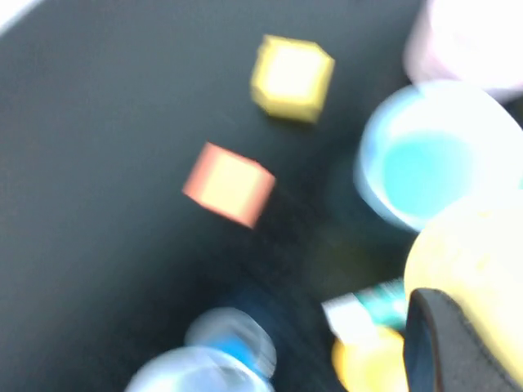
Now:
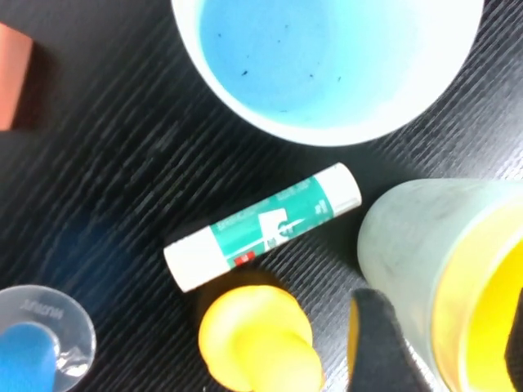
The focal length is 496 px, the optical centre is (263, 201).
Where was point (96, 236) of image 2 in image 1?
[274, 295]
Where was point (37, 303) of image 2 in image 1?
[235, 335]
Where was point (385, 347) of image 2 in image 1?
on the gripper
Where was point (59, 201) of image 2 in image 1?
[254, 270]
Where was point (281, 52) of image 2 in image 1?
[399, 187]
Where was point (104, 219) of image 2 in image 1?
[280, 284]
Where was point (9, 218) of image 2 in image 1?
[224, 279]
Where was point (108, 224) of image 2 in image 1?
[282, 288]
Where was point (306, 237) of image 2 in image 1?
hidden
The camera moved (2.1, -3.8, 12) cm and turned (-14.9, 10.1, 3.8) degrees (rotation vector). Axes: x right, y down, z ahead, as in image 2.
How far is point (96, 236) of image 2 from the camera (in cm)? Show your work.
Match in image 1: (274, 295)
Lens distortion: small
Without the rotation = (274, 295) rotated by (14.9, -10.1, -3.8) degrees = (188, 167)
Disparity in x = 188 - 96 = 92 px
Pixels from centre = 188 - 263 = -75 px
Depth = (focal length * move right - pixels from centre * move ahead) / disparity = (496 * 2.1 - (-75) * 12) / 92 = (1041.6 - (-900)) / 92 = 1941.6 / 92 = 21.1 cm
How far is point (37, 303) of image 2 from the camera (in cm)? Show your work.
Match in image 1: (235, 335)
Lens distortion: small
Without the rotation = (235, 335) rotated by (14.9, -10.1, -3.8) degrees = (152, 209)
Disparity in x = 152 - 37 = 115 px
Pixels from centre = 152 - 263 = -111 px
Depth = (focal length * move right - pixels from centre * move ahead) / disparity = (496 * 2.1 - (-111) * 12) / 115 = (1041.6 - (-1332)) / 115 = 2373.6 / 115 = 20.6 cm
